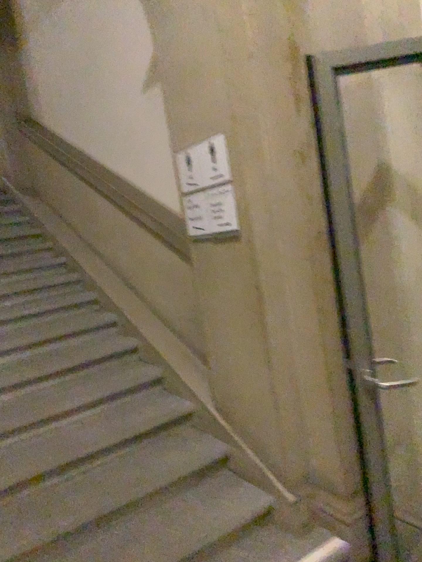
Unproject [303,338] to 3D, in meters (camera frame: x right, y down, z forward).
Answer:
(0.41, 0.28, 2.07)

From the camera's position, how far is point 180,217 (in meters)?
2.48

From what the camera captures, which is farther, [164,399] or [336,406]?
[164,399]

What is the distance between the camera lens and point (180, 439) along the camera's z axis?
2.52m

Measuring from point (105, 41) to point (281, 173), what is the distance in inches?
85.0

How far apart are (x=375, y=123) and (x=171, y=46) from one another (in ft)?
3.33

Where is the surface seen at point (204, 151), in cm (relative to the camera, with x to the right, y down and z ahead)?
(-3, -56, 212)

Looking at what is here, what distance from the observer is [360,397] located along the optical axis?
2.00 meters

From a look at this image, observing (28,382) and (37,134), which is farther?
(37,134)

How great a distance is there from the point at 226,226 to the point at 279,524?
1406 mm

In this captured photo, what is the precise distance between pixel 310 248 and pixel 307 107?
62 centimetres

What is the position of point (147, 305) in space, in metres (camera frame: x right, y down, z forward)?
(-0.45, 0.22, 3.32)

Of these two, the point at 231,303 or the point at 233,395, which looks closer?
the point at 231,303

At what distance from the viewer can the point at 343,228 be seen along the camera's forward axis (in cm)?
155

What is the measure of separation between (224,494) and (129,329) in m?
1.33

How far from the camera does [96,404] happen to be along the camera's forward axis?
2.75 meters

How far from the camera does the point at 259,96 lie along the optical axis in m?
1.96

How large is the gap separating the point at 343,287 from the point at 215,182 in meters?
0.83

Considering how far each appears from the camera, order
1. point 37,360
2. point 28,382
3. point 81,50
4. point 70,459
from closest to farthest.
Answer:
point 70,459, point 28,382, point 37,360, point 81,50

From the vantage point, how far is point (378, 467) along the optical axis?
6.78ft

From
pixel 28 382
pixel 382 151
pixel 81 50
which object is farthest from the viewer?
pixel 81 50

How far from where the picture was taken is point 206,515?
213 cm

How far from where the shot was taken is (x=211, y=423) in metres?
2.56
